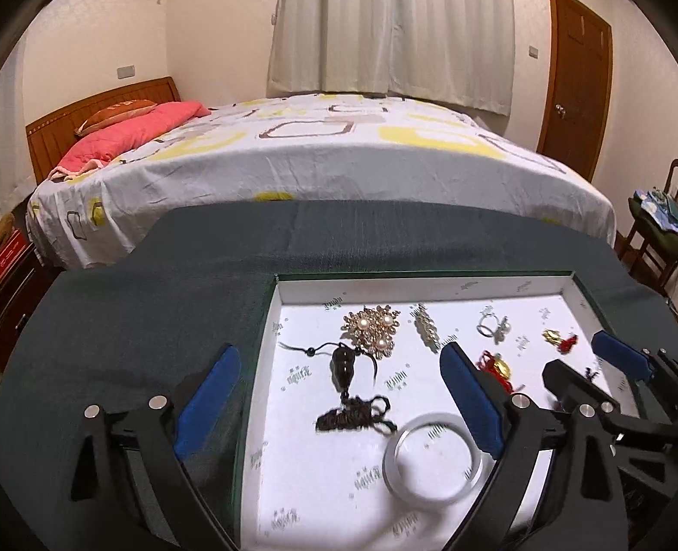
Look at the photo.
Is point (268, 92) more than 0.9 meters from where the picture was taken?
Yep

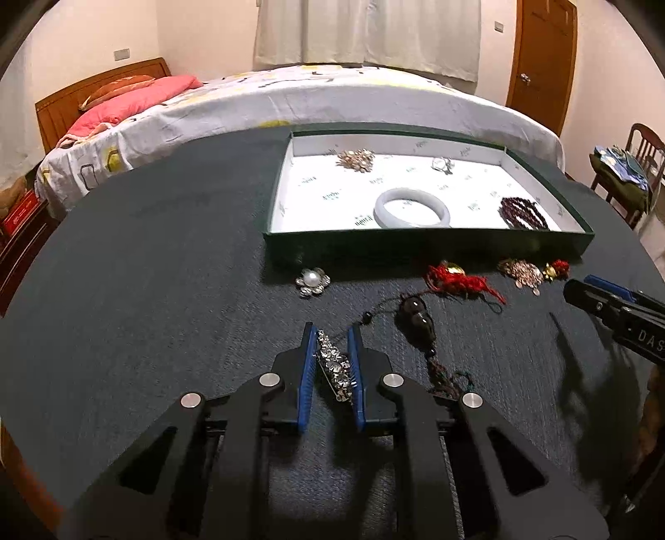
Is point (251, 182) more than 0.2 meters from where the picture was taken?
Yep

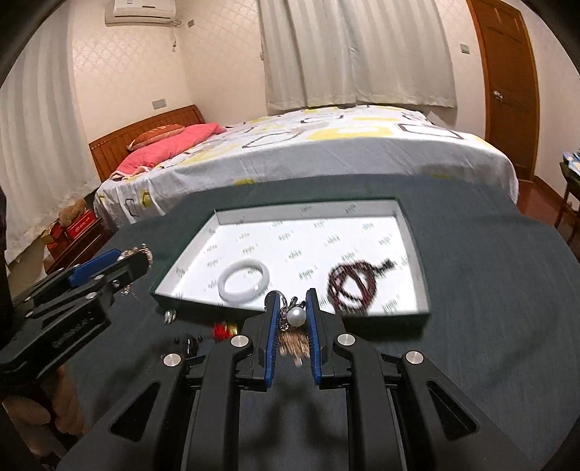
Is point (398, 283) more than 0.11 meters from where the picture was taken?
Yep

